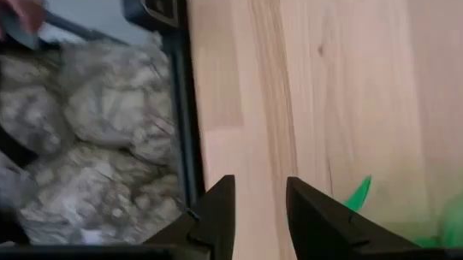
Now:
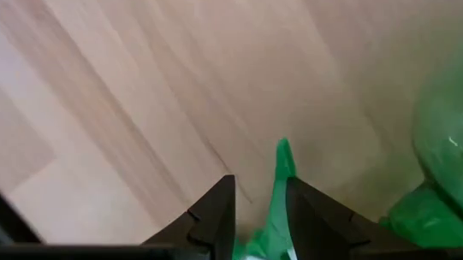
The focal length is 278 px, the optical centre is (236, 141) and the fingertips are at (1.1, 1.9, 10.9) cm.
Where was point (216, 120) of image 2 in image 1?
[339, 147]
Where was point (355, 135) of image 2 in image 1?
[414, 194]
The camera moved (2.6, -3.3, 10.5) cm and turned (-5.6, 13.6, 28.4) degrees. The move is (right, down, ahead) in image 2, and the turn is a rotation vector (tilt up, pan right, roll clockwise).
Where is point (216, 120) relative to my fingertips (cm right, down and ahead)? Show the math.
Match in image 1: (339, 147)
Lens distortion: small
Without the rotation = (339, 147) rotated by (5.6, -13.6, -28.4) degrees = (256, 89)
Parallax in x = 256 - 216 = 40 px
Pixels from centre = 256 - 236 = 20 px
Depth = (focal length * move right - pixels from centre * move ahead) / parallax = (278 * 2.6 - 20 * 10.5) / 40 = (722.8 - 210) / 40 = 512.8 / 40 = 12.8 cm
Right of the camera = (x - centre x) * depth / focal length = (216 - 236) * 12.8 / 278 = -0.9 cm
Down from the camera = (y - centre y) * depth / focal length = (120 - 141) * 12.8 / 278 = -1.0 cm
From the fingertips = (right, down, depth) - fingertips = (-0.9, -1.0, 12.8) - (1.1, 1.9, 10.9) = (-2.0, -2.9, 1.9) cm
Between the fingers? no
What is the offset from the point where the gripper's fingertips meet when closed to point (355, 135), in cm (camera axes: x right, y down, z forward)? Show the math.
Match in image 1: (414, 194)
Lens distortion: small
Without the rotation = (414, 194) rotated by (5.6, -13.6, -28.4) degrees = (331, 97)
Parallax in y = 97 - 135 = -38 px
Pixels from centre = 97 - 141 = -44 px
Depth = (focal length * move down - pixels from centre * move ahead) / parallax = (278 * (-3.3) - (-44) * 10.5) / (-38) = (-917.4 - (-462)) / (-38) = -455.4 / (-38) = 12.0 cm
Right of the camera = (x - centre x) * depth / focal length = (355 - 236) * 12.0 / 278 = 5.1 cm
Down from the camera = (y - centre y) * depth / focal length = (135 - 141) * 12.0 / 278 = -0.3 cm
From the fingertips = (right, down, depth) - fingertips = (5.1, -0.3, 12.0) - (1.1, 1.9, 10.9) = (4.0, -2.2, 1.1) cm
Between the fingers? no
